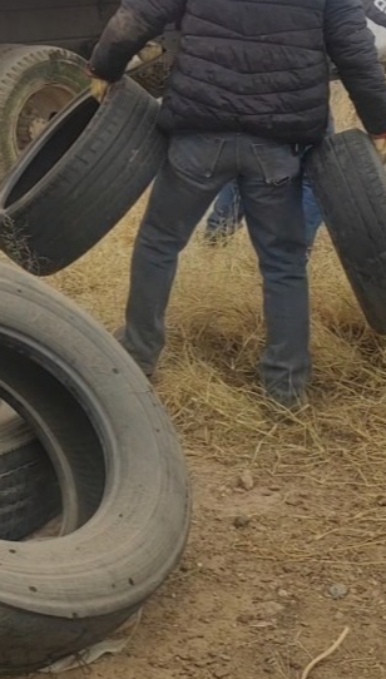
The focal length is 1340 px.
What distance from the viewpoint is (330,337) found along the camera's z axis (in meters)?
5.12

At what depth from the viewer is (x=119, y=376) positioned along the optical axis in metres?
3.66

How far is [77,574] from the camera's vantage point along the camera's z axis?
10.0 ft

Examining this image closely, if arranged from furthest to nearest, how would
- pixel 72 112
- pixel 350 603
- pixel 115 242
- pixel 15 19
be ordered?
pixel 15 19 → pixel 115 242 → pixel 72 112 → pixel 350 603

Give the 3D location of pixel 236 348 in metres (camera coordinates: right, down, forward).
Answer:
(0.16, 0.03, 5.16)

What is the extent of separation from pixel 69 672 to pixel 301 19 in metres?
2.29

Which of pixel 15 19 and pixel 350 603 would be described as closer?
pixel 350 603

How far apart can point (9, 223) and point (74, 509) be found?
4.51 ft

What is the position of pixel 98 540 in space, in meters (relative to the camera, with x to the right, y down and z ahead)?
(-0.22, 0.47, 3.25)

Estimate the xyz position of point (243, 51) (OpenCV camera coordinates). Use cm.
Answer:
(17, -96, 441)

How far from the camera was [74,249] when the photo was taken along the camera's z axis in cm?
473

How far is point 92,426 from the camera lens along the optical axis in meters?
3.65

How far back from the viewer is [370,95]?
4.56m

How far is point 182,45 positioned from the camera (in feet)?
14.8

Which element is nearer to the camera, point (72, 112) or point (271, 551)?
point (271, 551)

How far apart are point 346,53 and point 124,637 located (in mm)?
2159

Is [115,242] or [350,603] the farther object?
[115,242]

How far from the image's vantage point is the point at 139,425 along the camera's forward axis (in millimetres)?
3603

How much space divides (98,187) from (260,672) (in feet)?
6.53

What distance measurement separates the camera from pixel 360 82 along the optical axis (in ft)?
14.9

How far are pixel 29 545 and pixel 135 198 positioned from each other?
73.1 inches

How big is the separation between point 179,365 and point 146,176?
0.72m

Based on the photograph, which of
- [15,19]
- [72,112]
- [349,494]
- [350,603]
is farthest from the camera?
[15,19]
